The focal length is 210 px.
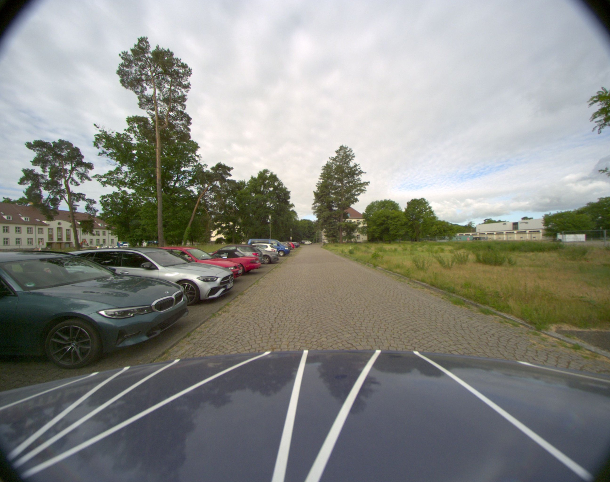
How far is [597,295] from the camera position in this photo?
5.31 meters

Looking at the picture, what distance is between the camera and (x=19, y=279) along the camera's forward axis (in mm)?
3707

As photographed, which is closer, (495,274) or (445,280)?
(445,280)

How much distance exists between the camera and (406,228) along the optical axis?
52.1 m

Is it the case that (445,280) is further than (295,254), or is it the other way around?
(295,254)

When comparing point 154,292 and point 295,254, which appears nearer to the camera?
point 154,292

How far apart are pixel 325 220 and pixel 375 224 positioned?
17.2 meters

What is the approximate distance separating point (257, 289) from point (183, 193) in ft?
147

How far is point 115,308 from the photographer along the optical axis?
3033mm

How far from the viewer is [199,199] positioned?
46180 mm

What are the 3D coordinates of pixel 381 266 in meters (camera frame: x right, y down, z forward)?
(4.30, 1.42, 11.83)

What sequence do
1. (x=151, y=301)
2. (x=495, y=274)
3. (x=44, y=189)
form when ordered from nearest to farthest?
(x=151, y=301) → (x=495, y=274) → (x=44, y=189)

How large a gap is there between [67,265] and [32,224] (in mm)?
114898

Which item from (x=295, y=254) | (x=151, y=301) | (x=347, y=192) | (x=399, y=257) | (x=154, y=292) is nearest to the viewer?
(x=151, y=301)

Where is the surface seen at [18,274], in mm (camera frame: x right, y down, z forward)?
(-4269, 508, 3226)

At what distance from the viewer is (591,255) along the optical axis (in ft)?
39.7

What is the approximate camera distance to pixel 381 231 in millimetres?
69852

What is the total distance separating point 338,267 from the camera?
42.1 feet

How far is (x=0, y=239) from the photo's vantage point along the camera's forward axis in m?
67.3

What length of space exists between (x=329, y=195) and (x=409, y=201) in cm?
2394

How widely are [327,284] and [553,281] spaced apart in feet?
23.9

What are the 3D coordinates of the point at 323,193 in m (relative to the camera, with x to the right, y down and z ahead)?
(5.42, -13.83, 62.60)

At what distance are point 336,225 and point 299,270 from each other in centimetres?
5295
